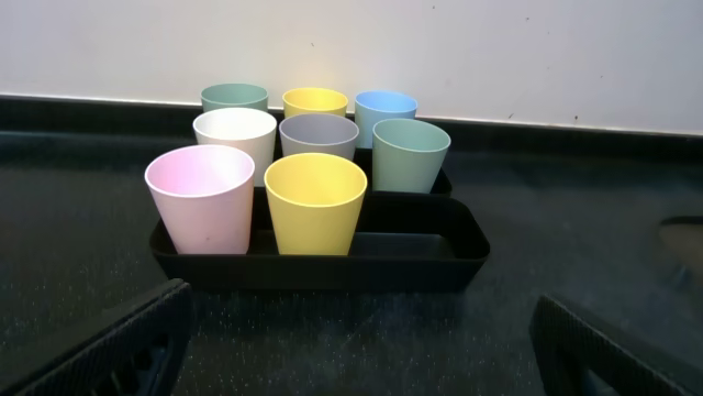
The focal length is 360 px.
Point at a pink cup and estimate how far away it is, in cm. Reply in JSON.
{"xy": [202, 198], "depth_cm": 22.8}
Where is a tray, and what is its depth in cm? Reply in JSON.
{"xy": [417, 248], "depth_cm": 33.2}
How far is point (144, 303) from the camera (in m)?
0.082
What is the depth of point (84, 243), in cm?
30.7
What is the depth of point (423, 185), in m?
0.334
